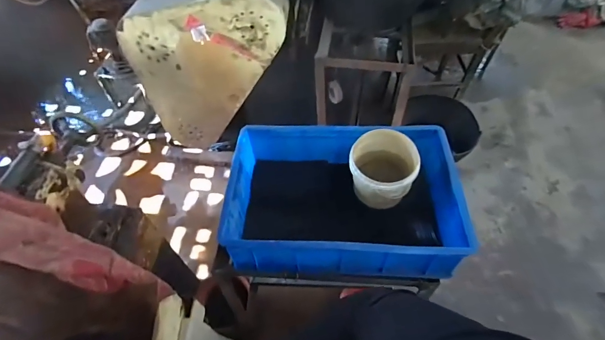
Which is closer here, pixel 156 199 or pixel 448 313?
pixel 448 313

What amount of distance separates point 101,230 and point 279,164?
0.46 m

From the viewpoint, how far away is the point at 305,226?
0.93m

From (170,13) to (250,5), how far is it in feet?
0.84

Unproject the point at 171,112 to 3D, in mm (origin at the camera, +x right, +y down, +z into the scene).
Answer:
(-561, -248, 1445)

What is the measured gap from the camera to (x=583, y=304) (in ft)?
4.46

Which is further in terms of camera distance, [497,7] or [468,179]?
[468,179]

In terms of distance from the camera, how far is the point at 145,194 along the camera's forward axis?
68.00 inches

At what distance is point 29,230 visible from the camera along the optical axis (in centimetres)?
52.4

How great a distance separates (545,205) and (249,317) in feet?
4.54

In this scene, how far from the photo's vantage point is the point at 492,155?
161.6 cm

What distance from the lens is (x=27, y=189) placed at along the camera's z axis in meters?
0.65

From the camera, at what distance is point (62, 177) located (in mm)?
686

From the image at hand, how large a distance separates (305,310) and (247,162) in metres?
0.57

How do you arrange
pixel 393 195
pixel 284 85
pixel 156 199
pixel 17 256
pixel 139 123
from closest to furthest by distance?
pixel 17 256, pixel 393 195, pixel 284 85, pixel 156 199, pixel 139 123

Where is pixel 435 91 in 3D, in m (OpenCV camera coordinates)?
(0.799, -0.469, 2.030)

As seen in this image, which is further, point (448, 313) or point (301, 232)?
point (301, 232)

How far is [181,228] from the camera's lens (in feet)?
5.16

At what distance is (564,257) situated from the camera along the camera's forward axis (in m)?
1.45

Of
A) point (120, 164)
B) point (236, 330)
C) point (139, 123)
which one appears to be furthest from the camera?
point (139, 123)

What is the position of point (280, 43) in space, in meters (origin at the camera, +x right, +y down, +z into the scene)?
(-0.074, -0.419, 1.121)

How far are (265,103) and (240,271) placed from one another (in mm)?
818

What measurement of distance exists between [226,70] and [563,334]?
1636mm
